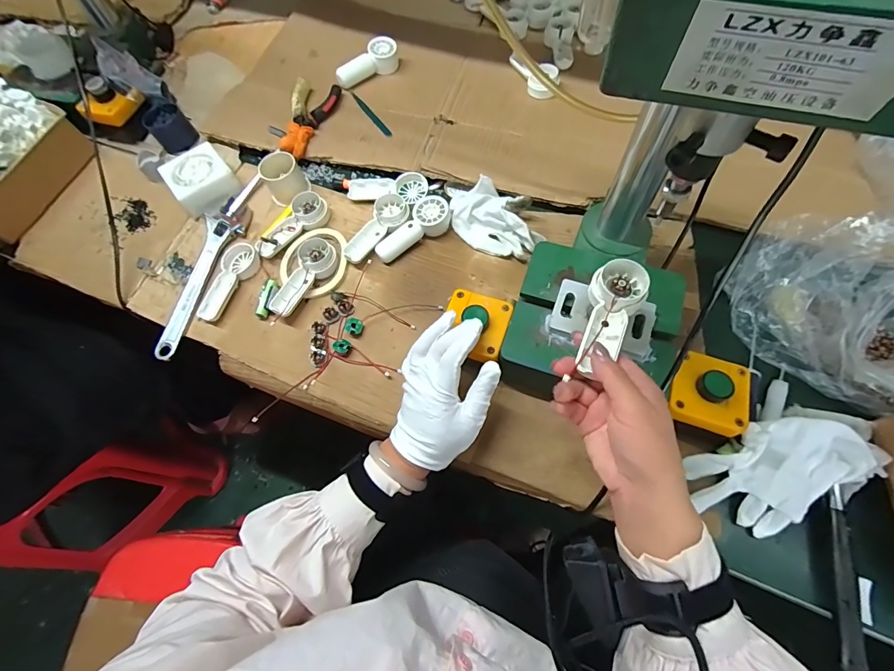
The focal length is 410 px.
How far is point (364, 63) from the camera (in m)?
0.657
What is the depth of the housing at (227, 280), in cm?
53.0
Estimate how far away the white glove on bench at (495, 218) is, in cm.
53.3
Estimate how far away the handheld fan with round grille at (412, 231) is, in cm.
53.1
